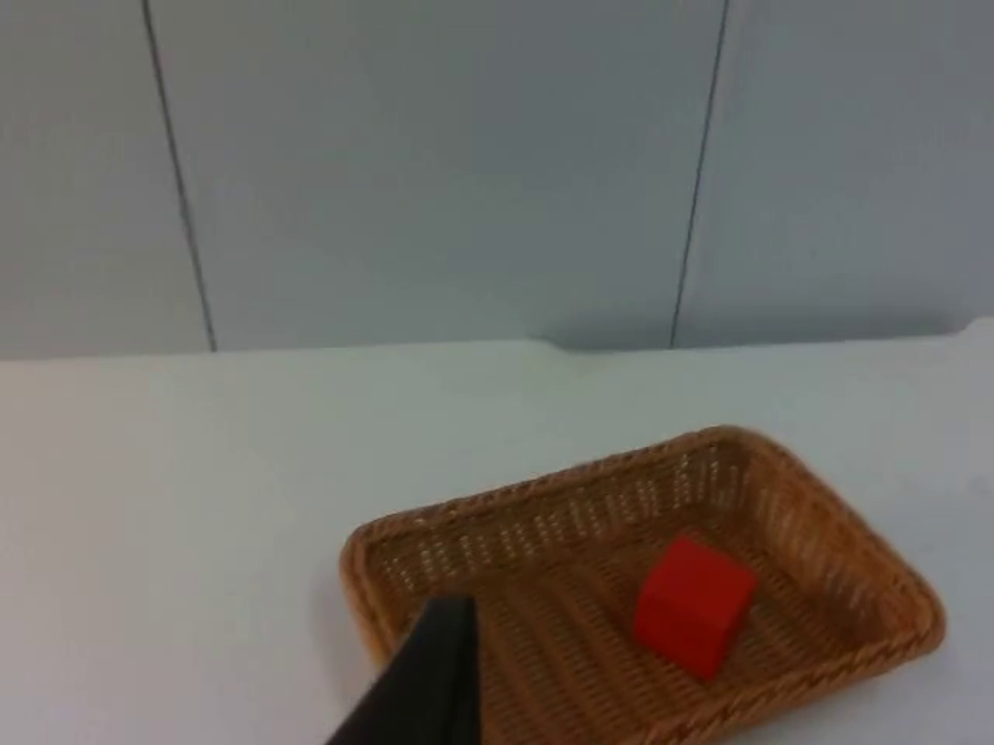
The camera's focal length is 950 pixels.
object width the red block seen at (695, 596): 0.057 metres
the red block seen at (695, 596) depth value: 0.526 metres
